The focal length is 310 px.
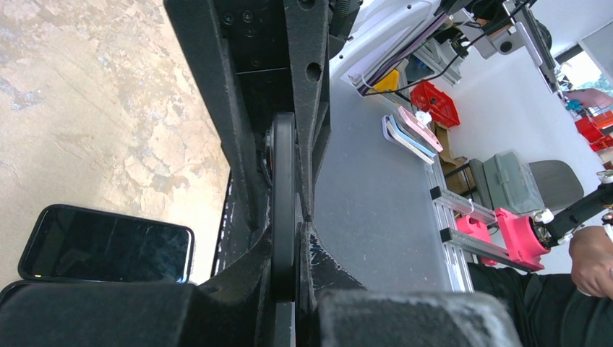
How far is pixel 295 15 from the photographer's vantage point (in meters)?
0.14

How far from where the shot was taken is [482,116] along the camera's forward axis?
275.8 centimetres

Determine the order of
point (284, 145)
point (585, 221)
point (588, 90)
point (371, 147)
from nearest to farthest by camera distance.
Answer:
point (284, 145) < point (371, 147) < point (585, 221) < point (588, 90)

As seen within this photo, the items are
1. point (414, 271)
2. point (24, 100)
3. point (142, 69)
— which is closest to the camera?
point (24, 100)

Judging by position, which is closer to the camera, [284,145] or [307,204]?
[284,145]

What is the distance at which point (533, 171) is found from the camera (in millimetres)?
2156

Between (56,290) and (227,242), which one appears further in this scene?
(227,242)

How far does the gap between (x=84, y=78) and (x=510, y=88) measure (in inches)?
121.86

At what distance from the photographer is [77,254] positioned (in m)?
0.30

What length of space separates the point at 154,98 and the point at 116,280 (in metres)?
0.26

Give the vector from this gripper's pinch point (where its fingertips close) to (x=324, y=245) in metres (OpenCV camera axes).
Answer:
(0.030, 0.086, 0.354)

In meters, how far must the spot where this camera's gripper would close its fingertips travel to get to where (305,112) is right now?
0.06

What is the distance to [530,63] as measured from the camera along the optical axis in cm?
260.7

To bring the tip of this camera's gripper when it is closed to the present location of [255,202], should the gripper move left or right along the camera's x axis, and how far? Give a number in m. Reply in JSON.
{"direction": "left", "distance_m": 0.022}

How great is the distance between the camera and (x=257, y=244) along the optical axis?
0.11m

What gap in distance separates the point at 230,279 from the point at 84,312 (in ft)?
0.17

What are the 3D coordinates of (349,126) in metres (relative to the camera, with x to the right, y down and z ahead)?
(0.087, -0.112, 0.705)

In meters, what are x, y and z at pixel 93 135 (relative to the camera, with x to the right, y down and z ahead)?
(-0.264, -0.050, 0.373)

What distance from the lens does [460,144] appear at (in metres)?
2.81

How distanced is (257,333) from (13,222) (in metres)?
0.35

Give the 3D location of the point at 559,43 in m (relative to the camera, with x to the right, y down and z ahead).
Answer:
(2.044, -1.100, 2.532)

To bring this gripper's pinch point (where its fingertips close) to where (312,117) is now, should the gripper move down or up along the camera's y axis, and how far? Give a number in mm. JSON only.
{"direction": "up", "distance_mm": 55}

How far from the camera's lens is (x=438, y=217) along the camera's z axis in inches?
29.64

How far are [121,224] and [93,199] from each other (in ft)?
0.14

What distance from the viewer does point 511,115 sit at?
100.61 inches

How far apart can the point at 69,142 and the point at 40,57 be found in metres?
0.12

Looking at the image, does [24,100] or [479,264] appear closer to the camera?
[24,100]
